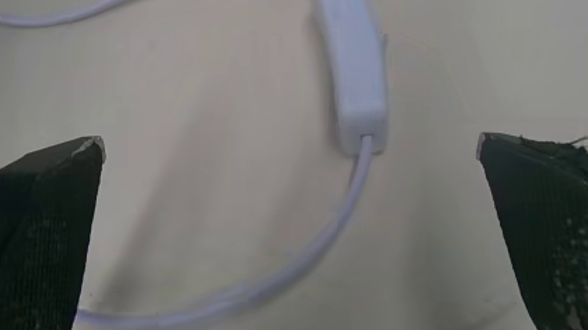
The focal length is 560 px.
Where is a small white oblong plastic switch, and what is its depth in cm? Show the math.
Pixel: (346, 13)
Edges: (329, 64), (383, 54)
Span in pixels = sqrt((383 - 329)^2 + (64 - 54)^2) = 55 px
Real span: about 1.6 cm
Depth = focal length * real span / span in pixels = 560 * 1.6 / 55 = 16.3 cm
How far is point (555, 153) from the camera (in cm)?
8.3
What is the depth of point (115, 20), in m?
0.216
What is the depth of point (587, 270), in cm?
7.1
